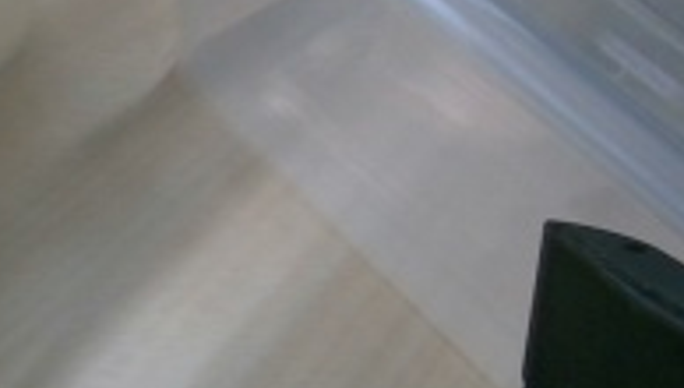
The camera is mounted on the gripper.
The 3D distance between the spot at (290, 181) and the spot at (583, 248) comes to 2.8 in.
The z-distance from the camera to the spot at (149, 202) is 5.5 in.
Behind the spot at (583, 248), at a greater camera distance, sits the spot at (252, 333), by 1.5 in.
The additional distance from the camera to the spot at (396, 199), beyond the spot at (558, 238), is 2.5 in.
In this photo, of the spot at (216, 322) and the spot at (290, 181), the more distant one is the spot at (290, 181).
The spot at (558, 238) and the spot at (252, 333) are 2.3 in apart.
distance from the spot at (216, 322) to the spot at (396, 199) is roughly 1.9 in
